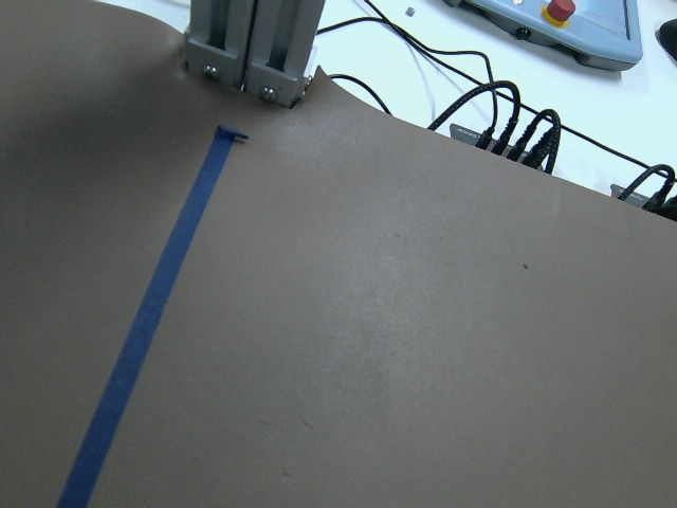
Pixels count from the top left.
Seen from the camera, the point at (323, 175) lies at a depth of 276 mm.
Seen from the camera, the point at (552, 292) lies at a depth of 287 mm.
Seen from the camera, the point at (344, 130) lies at a depth of 296 mm.
Seen from the camera, the point at (229, 223) lies at a depth of 245 mm.
Seen from the camera, the point at (245, 445) lies at a depth of 202 mm.
Seen from the camera, the point at (458, 29) lies at a depth of 548 mm.
